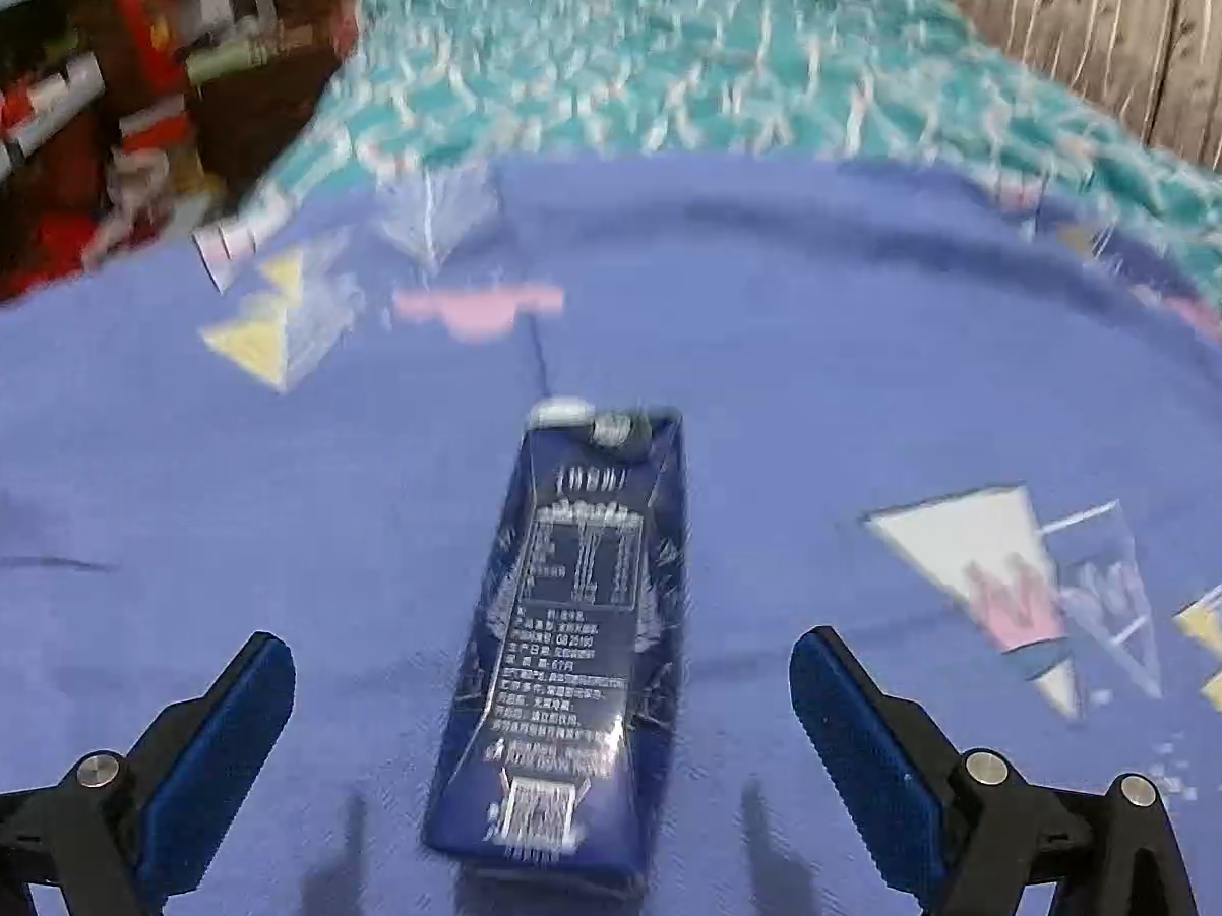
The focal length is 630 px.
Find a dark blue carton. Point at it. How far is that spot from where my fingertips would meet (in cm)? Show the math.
Where the fingertips would meet: at (545, 634), depth ≈ 13.1 cm
Dark blue carton: at (572, 672), depth ≈ 12.9 cm
Forward = object depth - fingertip depth = 12.9 - 13.1 = -0.2 cm
Right of the fingertips ≈ 0.6 cm
Down from the fingertips ≈ 0.8 cm
Total distance = sqrt(forward^2 + right^2 + down^2) = sqrt((-0.2)^2 + 0.6^2 + 0.8^2) = 1.0 cm
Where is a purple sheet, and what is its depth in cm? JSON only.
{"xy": [53, 499], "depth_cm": 22.7}
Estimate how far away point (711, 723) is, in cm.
17.0
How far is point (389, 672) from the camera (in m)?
0.183
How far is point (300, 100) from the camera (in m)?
1.340
